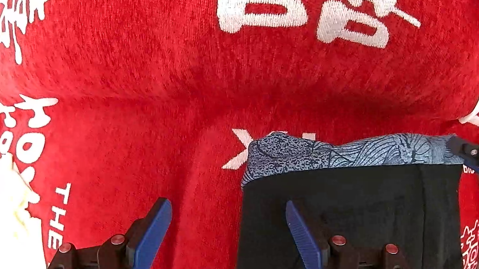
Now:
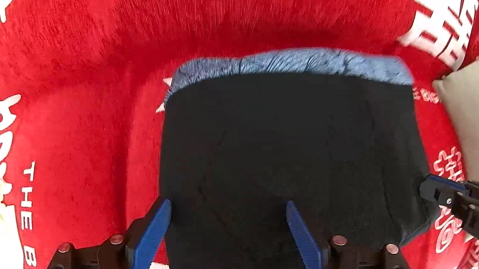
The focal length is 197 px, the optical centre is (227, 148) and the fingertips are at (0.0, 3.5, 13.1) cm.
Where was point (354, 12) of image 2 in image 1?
[434, 95]
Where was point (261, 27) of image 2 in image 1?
[349, 96]
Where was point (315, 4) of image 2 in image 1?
[408, 85]
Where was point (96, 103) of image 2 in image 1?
[150, 136]
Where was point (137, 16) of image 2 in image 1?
[220, 58]
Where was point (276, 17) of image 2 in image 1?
[368, 91]
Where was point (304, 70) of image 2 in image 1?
[382, 164]
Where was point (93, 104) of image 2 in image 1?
[146, 135]
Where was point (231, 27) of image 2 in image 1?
[319, 90]
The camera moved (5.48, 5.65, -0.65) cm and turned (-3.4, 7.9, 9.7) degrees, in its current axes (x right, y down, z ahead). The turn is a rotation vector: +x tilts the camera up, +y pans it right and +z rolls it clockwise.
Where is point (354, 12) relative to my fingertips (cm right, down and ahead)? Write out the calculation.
Match in image 1: (434, 95)
Lens distortion: too large to triangulate
Depth by eye ≈ 15.5 cm
Right of the camera ≈ 15.2 cm
Down from the camera ≈ -16.3 cm
Offset = (right, down, depth) - fingertips = (15.2, -16.3, 15.5) - (0.0, 3.5, 13.1) = (15.2, -19.8, 2.4) cm
Is that point where the fingertips would close? no
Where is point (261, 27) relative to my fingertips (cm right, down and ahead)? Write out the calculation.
Match in image 1: (349, 96)
Lens distortion: too large to triangulate
Depth by eye ≈ 19.5 cm
Right of the camera ≈ 4.0 cm
Down from the camera ≈ -14.1 cm
Offset = (right, down, depth) - fingertips = (4.0, -14.1, 19.5) - (0.0, 3.5, 13.1) = (4.0, -17.6, 6.4) cm
Is that point where the fingertips would close? no
